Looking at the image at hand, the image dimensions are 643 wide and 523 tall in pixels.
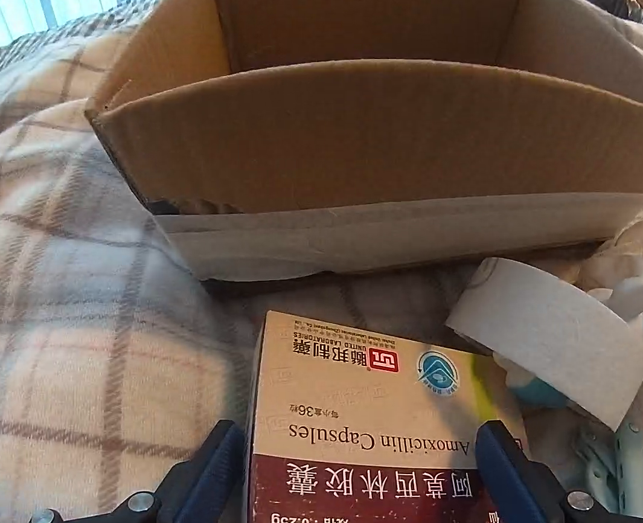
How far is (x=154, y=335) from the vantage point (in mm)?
118

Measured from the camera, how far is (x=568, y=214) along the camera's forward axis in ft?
0.427

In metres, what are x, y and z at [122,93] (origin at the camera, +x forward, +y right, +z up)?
(0.086, -0.056, 0.049)

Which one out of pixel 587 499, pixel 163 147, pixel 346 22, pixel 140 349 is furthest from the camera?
pixel 346 22

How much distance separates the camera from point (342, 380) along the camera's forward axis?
104 mm

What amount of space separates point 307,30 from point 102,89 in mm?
189

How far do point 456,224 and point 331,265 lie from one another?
0.049 metres

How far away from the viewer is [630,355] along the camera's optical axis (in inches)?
3.44

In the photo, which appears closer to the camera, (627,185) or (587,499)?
(587,499)

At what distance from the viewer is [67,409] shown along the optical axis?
8.5 centimetres

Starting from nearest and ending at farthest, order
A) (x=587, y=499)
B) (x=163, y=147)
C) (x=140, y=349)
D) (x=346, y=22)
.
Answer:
1. (x=587, y=499)
2. (x=163, y=147)
3. (x=140, y=349)
4. (x=346, y=22)

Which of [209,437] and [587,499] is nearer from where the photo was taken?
[587,499]

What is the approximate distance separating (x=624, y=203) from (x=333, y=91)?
0.456ft

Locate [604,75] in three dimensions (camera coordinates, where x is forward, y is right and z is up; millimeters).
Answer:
(141, 147, 113)

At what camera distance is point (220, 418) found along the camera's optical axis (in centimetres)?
10.0

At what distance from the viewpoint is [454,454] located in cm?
9.7

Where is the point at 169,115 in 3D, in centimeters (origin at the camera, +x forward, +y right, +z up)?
(7.9, -3.6, 3.6)

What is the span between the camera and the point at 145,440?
0.288 feet

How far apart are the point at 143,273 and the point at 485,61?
0.919 feet

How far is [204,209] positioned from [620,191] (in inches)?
6.28

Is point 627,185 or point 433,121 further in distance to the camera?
point 627,185

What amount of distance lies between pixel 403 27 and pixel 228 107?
0.211 m

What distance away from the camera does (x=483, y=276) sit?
5.01 inches
